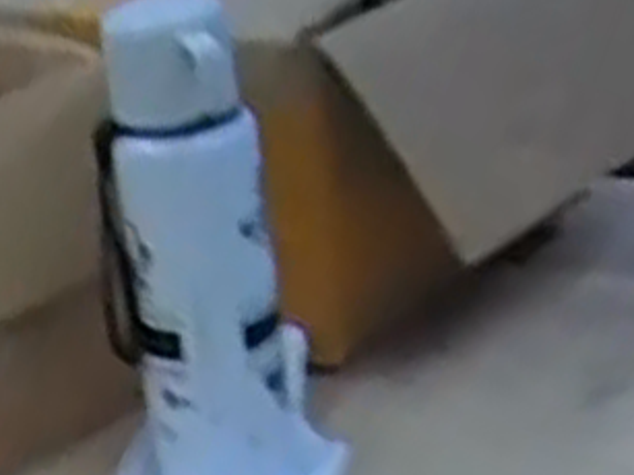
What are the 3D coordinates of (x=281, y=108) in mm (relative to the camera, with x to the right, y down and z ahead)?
(-17, -63, 803)

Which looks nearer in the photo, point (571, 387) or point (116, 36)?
point (116, 36)

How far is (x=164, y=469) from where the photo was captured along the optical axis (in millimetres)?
818

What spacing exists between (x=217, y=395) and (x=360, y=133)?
0.484 ft

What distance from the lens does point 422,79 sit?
1034mm

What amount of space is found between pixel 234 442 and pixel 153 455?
0.052m

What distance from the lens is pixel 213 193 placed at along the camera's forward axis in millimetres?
762

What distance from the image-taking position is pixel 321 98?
0.800 metres

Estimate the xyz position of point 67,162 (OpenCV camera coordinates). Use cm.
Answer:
(-11.8, -3.6, 76.3)

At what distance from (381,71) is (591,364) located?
240 mm

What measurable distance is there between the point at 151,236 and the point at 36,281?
73mm

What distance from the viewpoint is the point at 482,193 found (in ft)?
3.633

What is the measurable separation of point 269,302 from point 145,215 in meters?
0.076

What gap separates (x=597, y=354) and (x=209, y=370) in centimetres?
26.6

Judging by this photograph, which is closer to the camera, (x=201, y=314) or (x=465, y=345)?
(x=201, y=314)

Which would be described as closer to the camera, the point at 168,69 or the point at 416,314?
the point at 168,69

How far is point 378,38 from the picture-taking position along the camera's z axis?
100.3 centimetres

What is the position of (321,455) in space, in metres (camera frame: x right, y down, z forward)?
(0.002, 0.110, 0.821)

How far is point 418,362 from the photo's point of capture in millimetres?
917

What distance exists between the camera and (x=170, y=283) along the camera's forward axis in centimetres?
77.5

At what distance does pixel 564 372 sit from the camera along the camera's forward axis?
91.7cm
